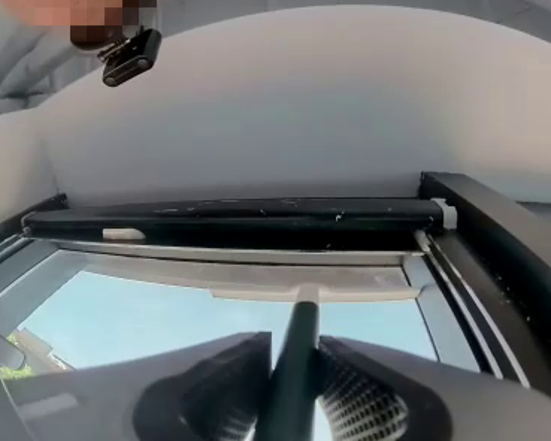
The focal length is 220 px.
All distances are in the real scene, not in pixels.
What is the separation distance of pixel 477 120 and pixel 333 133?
22.7cm

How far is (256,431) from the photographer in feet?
0.247

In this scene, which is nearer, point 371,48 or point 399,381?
point 399,381

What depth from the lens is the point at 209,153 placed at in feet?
1.216

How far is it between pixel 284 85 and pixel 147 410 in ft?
1.181

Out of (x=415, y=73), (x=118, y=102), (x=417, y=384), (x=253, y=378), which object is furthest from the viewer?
(x=118, y=102)

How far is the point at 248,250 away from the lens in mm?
254

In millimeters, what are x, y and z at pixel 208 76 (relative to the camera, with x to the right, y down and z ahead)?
(-106, -223, 319)

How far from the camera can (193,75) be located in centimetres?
32.2

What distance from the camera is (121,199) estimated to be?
451 mm

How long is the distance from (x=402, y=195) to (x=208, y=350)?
354 millimetres

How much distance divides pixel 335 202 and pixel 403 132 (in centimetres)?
16.4

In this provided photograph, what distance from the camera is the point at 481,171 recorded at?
0.285m

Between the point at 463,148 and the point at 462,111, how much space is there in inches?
2.26

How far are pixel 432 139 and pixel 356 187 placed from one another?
0.139 m

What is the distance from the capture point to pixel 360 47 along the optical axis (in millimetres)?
261

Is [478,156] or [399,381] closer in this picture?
[399,381]

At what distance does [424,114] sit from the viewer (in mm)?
277

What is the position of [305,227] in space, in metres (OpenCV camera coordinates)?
(0.033, 0.008, 0.247)

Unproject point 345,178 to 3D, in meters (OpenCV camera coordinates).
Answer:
(0.109, -0.066, 0.343)

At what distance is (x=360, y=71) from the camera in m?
0.275

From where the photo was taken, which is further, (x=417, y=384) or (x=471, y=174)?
(x=471, y=174)

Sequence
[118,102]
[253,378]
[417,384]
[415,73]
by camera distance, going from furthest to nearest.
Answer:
[118,102] > [415,73] > [253,378] > [417,384]
